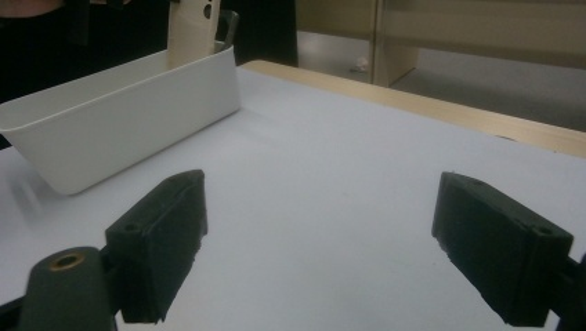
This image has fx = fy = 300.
the bin located at (125, 109) distance from lens: 33.9 cm
viewer distance to the spot at pixel (335, 126): 40.5 cm
depth reading for the spot at pixel (344, 276): 23.1 cm
